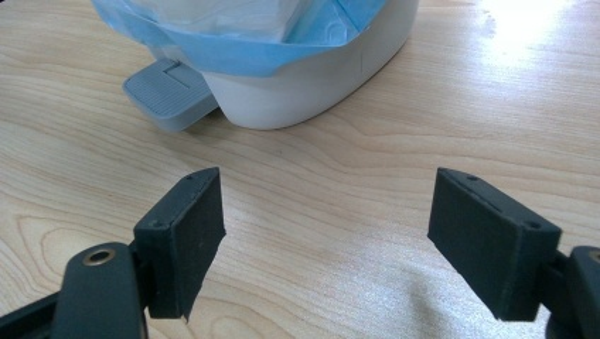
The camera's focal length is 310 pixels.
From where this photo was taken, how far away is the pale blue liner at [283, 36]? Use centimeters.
12.3

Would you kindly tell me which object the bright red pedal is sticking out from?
The pedal is actually grey rather than red, and it sticks out from the base of the white bin-like container.

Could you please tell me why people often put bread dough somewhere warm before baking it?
Warmth helps the yeast work faster, so the dough rises.

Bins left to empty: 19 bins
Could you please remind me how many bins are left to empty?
There are 19 bins left to empty.

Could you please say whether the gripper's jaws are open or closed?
The gripper's jaws are open, with a gap between them.

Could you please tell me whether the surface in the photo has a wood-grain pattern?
Yes, the surface has a light wood-grain pattern.

